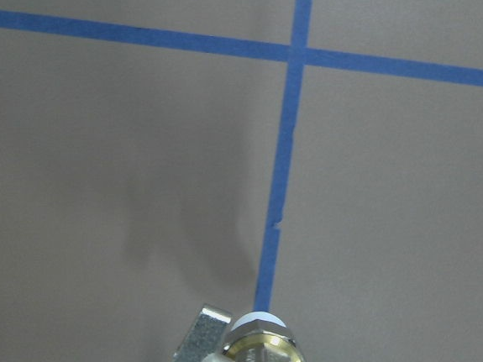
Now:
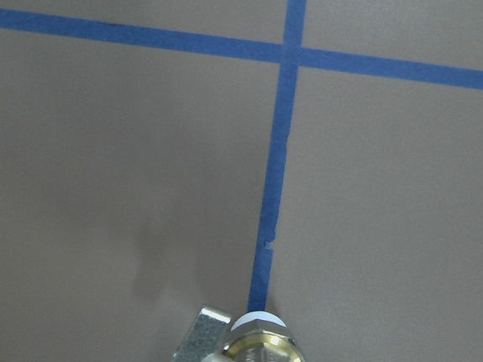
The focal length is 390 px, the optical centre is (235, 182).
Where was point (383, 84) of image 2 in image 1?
[379, 80]
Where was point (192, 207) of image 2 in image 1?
[209, 191]
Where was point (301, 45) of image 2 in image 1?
[307, 46]
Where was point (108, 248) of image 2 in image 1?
[135, 228]
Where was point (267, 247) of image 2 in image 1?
[275, 227]
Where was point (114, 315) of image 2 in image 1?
[140, 288]
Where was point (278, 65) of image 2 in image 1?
[286, 63]
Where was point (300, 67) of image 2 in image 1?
[305, 66]
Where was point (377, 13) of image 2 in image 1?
[374, 17]
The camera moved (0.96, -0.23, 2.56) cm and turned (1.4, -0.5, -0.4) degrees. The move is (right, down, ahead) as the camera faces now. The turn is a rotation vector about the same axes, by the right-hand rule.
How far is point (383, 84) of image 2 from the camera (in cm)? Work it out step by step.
In image 1: (379, 80)
Lens distortion: small
Corrected for the turn = (379, 80) rotated by (-1.4, 0.5, 0.4) degrees = (383, 91)
Disparity in y = 91 - 84 = 7 px, too small to triangulate
Estimated depth ≈ 20.8 cm
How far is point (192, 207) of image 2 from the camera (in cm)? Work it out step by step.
In image 1: (209, 191)
Lens distortion: small
Corrected for the turn = (209, 191) rotated by (-1.4, 0.5, 0.4) degrees = (212, 200)
Disparity in x = 212 - 192 = 20 px
Pixels from centre = 212 - 235 = -23 px
Depth = (focal length × move right - pixels from centre × move ahead) / disparity = (390 × 0.96 - (-23) × 2.56) / 20 = (374.4 - (-58.88)) / 20 = 433.28 / 20 = 21.7 cm
